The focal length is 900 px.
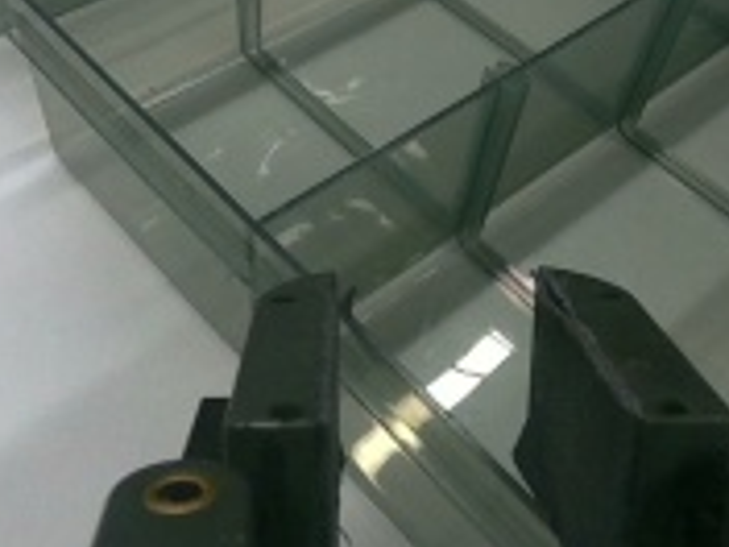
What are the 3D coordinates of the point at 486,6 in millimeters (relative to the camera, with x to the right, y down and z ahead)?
(28, -62, 211)

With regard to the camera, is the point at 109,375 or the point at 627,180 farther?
the point at 627,180

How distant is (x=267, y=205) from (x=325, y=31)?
0.171 feet

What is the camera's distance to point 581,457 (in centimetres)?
8.3

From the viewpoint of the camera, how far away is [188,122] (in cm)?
17.8

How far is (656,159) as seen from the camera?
0.606ft

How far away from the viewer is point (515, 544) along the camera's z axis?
0.270ft

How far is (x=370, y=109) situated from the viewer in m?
0.186

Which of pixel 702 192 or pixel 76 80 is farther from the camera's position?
pixel 702 192

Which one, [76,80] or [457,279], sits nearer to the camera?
[76,80]

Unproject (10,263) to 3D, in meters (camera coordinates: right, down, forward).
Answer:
(-0.062, -0.002, 0.156)

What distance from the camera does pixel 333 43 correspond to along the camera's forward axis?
197mm

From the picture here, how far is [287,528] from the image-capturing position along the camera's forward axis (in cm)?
7.2

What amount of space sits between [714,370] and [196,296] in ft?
0.296

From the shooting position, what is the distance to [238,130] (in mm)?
178

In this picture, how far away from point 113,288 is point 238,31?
0.205ft

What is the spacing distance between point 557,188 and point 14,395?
0.106 metres

